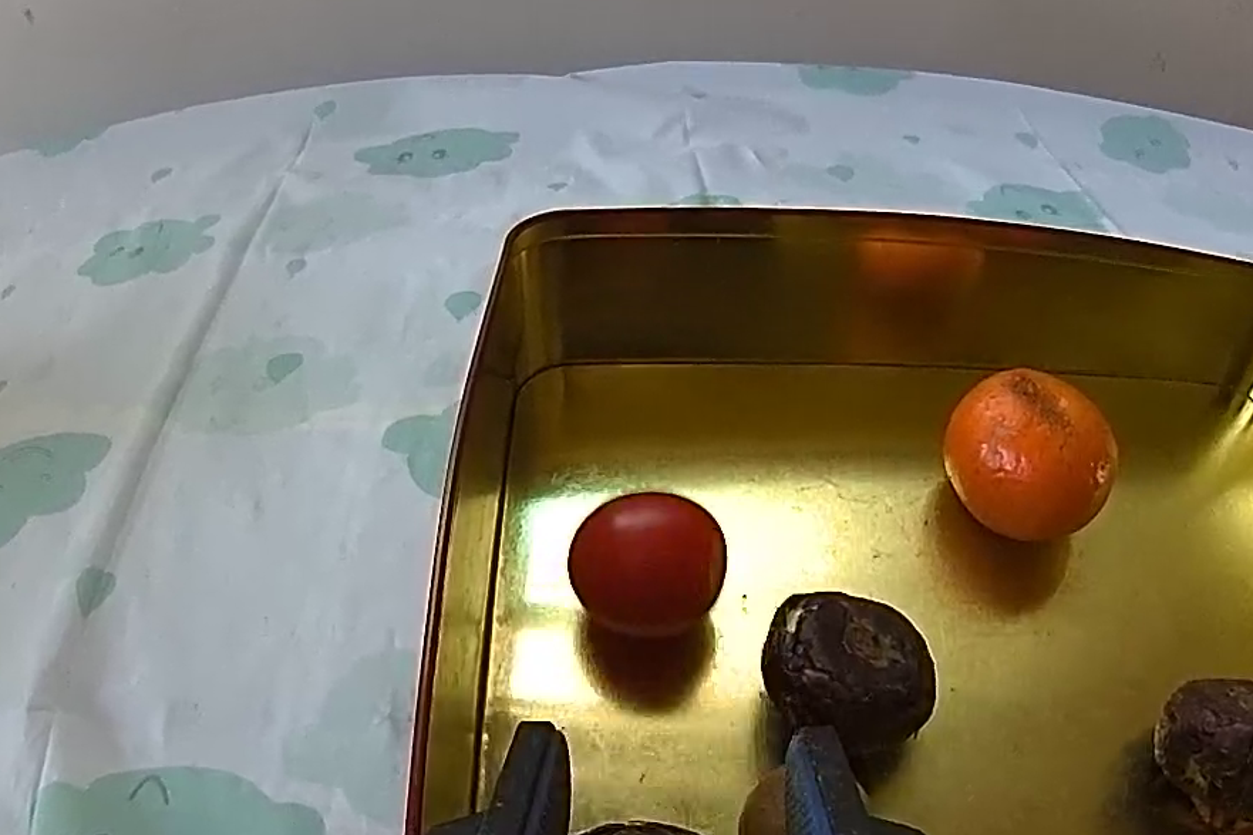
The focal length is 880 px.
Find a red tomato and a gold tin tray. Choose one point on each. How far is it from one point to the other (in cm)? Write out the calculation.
Red tomato: at (647, 552), depth ≈ 16.3 cm
Gold tin tray: at (774, 366), depth ≈ 23.7 cm
Gap across the image ≈ 5.8 cm
Depth gap = 23.7 − 16.3 = 7.4 cm
Total distance = √(gap across the image² + depth gap²) = √(5.8² + 7.4²) = 9.4 cm
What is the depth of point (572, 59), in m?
0.491
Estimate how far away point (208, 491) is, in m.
0.204
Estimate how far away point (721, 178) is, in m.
0.313
